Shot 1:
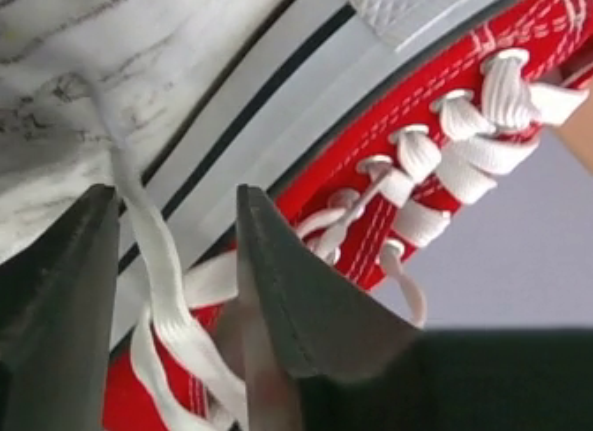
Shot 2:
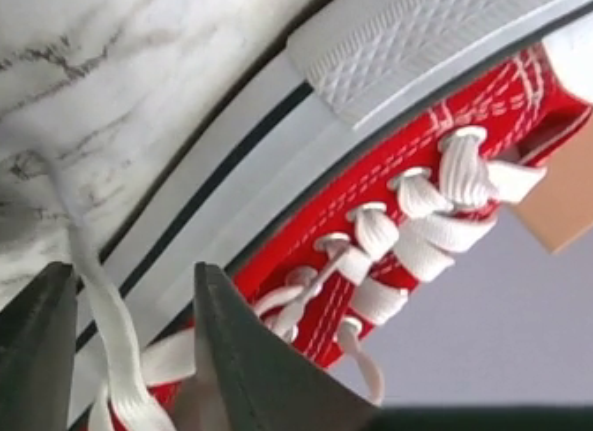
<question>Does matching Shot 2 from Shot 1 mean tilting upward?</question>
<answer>Yes.</answer>
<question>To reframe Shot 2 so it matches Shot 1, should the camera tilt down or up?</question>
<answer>Down.</answer>
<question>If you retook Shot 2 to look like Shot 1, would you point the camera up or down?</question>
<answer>Down.</answer>
